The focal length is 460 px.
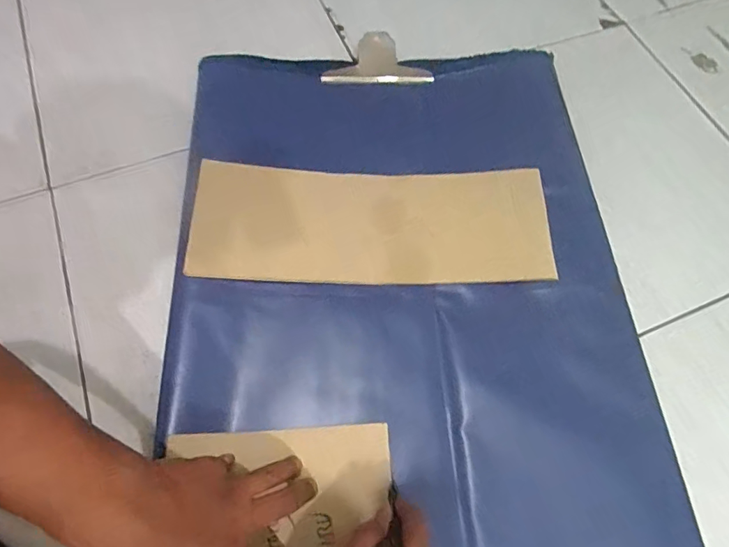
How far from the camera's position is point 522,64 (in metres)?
0.582

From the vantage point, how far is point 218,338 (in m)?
0.455

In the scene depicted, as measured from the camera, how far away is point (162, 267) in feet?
1.603

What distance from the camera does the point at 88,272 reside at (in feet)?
1.623

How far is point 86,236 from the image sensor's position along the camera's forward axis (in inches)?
20.13

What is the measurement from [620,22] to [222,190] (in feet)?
1.986

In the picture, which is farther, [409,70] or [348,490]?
[409,70]

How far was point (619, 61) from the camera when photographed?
2.244 feet

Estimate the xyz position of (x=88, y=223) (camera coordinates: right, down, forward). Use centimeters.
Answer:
(-31.0, -5.6, 51.7)

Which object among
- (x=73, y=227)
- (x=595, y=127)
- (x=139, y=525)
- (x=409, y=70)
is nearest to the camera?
(x=139, y=525)

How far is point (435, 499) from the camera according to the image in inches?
16.18

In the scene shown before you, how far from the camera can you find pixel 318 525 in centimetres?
38.8

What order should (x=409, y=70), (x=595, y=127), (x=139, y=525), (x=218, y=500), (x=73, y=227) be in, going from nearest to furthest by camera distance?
(x=139, y=525) < (x=218, y=500) < (x=73, y=227) < (x=409, y=70) < (x=595, y=127)

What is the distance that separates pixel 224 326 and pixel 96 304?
0.138m

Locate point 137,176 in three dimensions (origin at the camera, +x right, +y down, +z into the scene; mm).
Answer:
(-259, -111, 525)

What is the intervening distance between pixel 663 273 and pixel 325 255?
25.08 inches

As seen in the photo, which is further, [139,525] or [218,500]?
[218,500]

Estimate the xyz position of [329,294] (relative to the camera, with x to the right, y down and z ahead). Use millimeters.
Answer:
(-36, 22, 476)

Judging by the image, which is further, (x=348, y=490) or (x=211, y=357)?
(x=211, y=357)

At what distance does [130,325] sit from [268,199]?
0.187 m

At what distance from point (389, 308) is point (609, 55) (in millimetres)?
531

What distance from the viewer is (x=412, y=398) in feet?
1.444

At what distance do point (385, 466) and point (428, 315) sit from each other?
14.8 centimetres
